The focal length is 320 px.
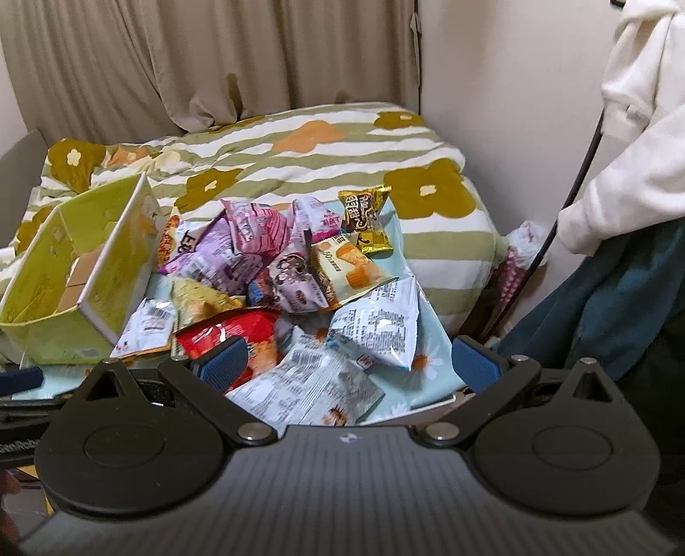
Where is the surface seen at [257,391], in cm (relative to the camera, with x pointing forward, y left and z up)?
(23.8, 7.3, -10.3)

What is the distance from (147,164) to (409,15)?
133.8cm

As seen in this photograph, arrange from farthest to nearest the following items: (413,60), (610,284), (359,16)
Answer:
(413,60) → (359,16) → (610,284)

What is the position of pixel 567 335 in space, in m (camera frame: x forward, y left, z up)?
(0.336, -0.289, -0.092)

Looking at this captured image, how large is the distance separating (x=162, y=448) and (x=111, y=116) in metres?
1.860

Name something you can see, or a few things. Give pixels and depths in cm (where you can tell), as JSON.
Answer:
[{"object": "black cable", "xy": [573, 193]}, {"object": "white bag", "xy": [308, 388], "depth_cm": 24.6}]

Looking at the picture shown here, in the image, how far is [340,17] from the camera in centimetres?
112.5

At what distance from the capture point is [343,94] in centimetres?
142.2

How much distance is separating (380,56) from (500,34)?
29.22 inches

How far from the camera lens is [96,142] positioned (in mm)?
1255

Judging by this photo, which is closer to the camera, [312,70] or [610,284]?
[610,284]

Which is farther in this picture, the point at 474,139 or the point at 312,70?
the point at 312,70

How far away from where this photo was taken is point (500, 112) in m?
0.859

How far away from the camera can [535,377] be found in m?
0.074

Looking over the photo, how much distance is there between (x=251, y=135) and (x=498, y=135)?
0.930m

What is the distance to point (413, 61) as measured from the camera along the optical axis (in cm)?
129.6

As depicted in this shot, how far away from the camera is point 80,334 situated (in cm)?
28.8

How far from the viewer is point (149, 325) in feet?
1.027
